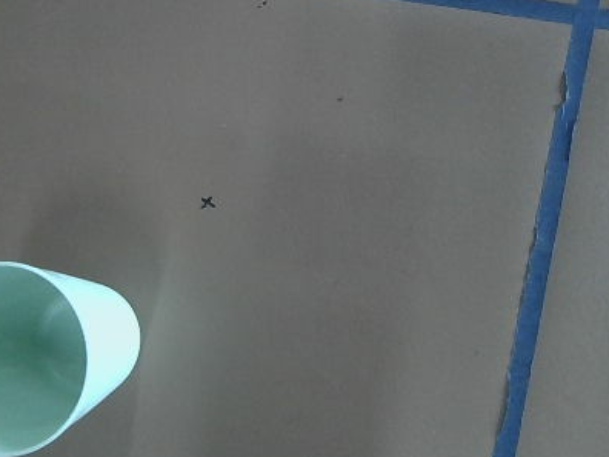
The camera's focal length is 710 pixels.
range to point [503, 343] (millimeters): 337
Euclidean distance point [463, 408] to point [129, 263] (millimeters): 179
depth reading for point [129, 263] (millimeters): 364
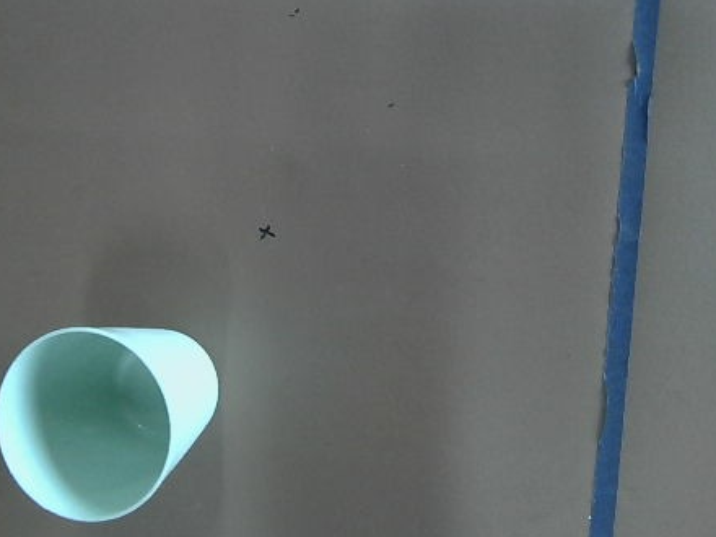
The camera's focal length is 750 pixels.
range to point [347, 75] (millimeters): 353
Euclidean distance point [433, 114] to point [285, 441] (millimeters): 171
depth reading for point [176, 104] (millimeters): 367
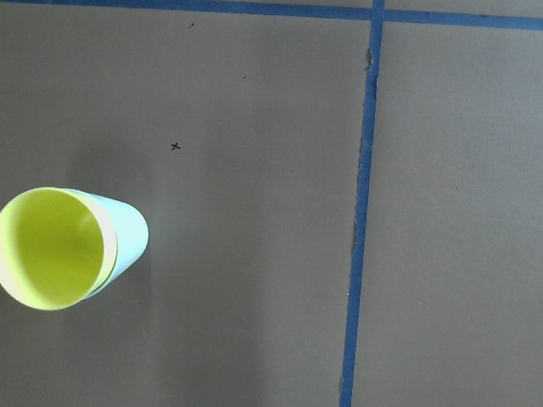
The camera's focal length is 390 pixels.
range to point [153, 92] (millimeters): 341
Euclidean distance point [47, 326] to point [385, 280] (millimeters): 301
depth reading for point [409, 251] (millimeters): 333
